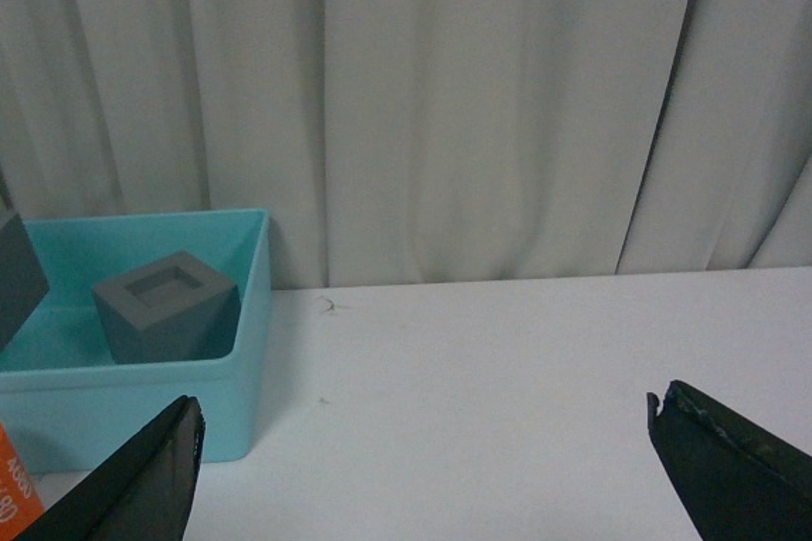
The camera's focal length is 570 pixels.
With the picture turned half a revolution, where would the square-recess cube at (x=170, y=309) lie relative to the gripper, left or right?
A: right
B: left
A: right

If you ran np.flipud on the photo, which side would the square-recess cube at (x=170, y=309) appear on, left or right?
A: right
B: left
B: left

